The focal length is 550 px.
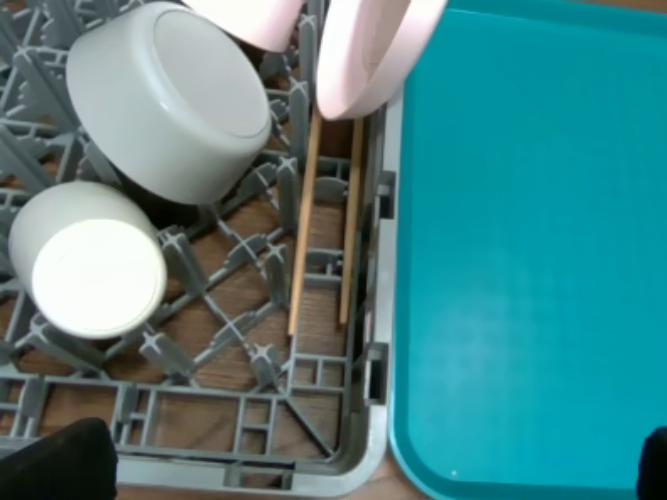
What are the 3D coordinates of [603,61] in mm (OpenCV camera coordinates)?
(237, -165, 461)

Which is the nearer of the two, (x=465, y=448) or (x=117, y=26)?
(x=117, y=26)

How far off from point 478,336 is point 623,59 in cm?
29.4

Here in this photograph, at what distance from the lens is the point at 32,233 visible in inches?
10.55

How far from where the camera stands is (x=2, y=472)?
0.07m

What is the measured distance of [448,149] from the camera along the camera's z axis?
0.42 meters

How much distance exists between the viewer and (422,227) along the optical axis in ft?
1.29

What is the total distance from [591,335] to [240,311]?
24.2cm

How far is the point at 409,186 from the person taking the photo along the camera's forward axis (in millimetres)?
403

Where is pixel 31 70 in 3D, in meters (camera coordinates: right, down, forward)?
(-0.173, -0.103, 0.329)

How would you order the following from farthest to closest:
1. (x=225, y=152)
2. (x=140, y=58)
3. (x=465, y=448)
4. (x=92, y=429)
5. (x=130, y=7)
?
(x=130, y=7)
(x=465, y=448)
(x=225, y=152)
(x=140, y=58)
(x=92, y=429)

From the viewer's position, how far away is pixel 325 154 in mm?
405

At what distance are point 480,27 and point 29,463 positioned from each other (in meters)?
0.48

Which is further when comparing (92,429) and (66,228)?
(66,228)

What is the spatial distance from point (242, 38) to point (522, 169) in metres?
0.23

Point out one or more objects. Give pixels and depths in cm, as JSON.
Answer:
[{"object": "grey-white bowl", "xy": [168, 100], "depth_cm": 28.0}, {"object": "white plate", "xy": [377, 26], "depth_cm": 36.0}, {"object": "white cup", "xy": [92, 271], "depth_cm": 25.4}]

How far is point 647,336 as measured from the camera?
0.37 meters

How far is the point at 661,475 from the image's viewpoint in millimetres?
85
